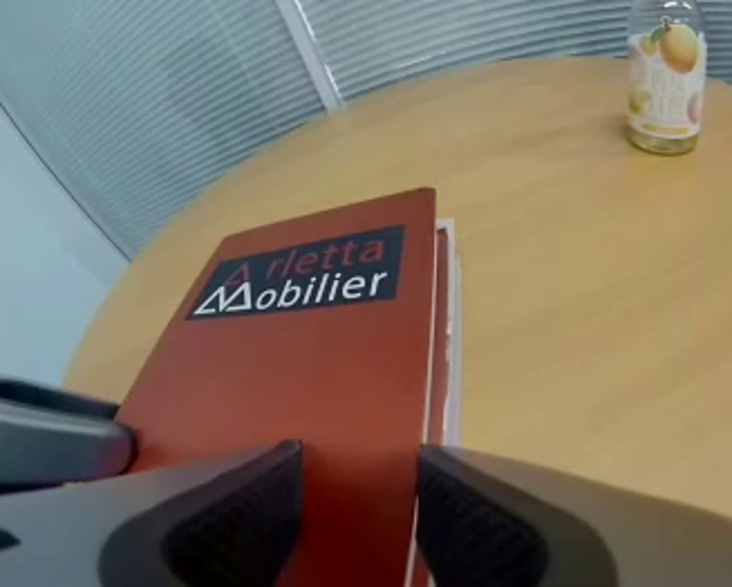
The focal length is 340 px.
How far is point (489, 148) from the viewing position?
13.63 inches

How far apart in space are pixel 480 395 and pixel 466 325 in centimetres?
4.7

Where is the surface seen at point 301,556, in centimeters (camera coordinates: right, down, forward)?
(-2.1, 9.1, 10.1)

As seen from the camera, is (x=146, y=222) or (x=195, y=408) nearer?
(x=195, y=408)

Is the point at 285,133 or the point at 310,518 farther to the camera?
the point at 285,133

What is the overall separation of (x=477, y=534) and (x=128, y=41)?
3.496ft

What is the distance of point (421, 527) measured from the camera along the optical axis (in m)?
0.096

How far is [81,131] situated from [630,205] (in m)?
1.301

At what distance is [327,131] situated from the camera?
0.608 m

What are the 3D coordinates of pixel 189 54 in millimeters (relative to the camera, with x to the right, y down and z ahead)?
(-426, -572, 642)

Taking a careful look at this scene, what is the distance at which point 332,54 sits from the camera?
652 millimetres

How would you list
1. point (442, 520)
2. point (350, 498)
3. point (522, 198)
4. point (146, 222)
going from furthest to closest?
point (146, 222)
point (522, 198)
point (350, 498)
point (442, 520)

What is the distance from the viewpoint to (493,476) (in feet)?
0.264

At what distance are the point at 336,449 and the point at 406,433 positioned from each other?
0.99 inches

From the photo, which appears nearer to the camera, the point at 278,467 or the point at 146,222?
the point at 278,467

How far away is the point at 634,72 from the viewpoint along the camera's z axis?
217 mm

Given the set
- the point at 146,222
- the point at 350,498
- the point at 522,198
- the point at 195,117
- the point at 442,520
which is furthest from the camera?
the point at 146,222

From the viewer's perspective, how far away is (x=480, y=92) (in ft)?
1.562

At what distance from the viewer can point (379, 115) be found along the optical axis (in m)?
0.567

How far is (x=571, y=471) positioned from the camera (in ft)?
0.441

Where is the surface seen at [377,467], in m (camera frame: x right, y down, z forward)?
(0.004, 0.059, 0.109)

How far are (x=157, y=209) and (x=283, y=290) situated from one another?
43.19 inches

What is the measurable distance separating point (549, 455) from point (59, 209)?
1476mm
